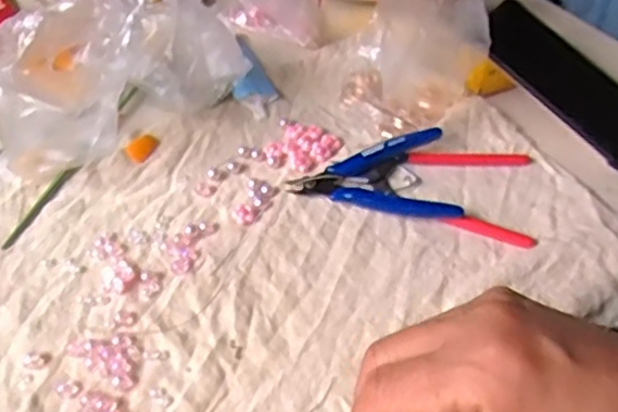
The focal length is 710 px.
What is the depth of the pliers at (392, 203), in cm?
51.3
